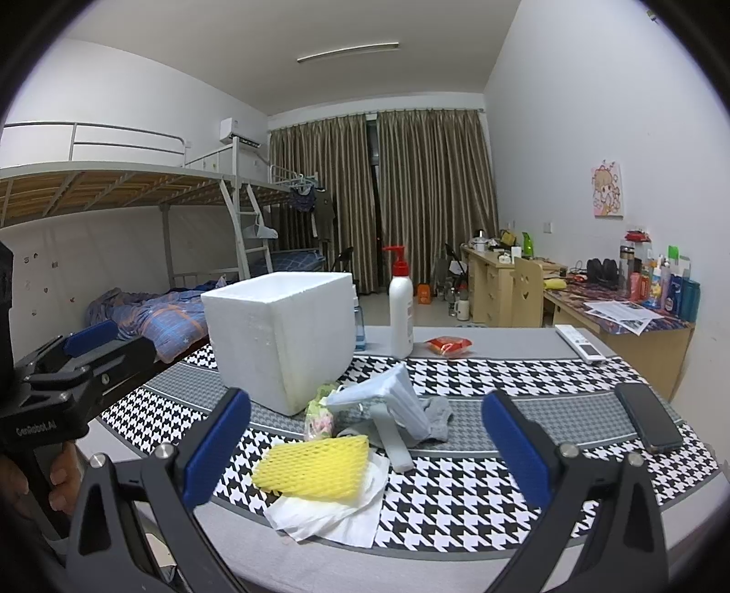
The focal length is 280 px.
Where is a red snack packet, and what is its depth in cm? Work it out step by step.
Location: (450, 345)
Opposite edges: (428, 345), (470, 345)
Size in the image = 470 - 428 = 42 px
Real size ~ 7.9 cm
Depth = focal length * real size / size in the image = 280 * 7.9 / 42 = 52.7 cm
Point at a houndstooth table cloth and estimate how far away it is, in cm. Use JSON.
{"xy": [479, 493], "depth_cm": 20.8}
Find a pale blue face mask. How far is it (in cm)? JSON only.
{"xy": [388, 392], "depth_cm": 25.2}
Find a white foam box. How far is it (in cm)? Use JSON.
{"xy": [278, 333], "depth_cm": 31.3}
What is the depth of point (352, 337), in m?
0.47
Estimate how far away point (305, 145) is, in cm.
368.2
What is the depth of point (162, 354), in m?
1.20
